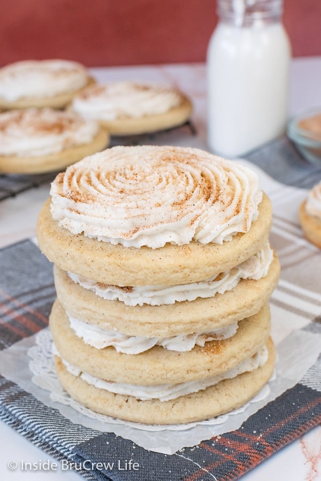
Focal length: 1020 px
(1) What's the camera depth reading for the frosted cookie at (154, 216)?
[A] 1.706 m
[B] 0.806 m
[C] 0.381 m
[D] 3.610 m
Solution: [C]
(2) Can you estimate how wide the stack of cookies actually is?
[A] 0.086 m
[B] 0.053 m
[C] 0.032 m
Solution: [A]
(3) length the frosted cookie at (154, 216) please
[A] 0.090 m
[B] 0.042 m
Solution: [A]
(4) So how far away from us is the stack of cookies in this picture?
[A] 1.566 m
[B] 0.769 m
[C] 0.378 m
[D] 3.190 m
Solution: [C]
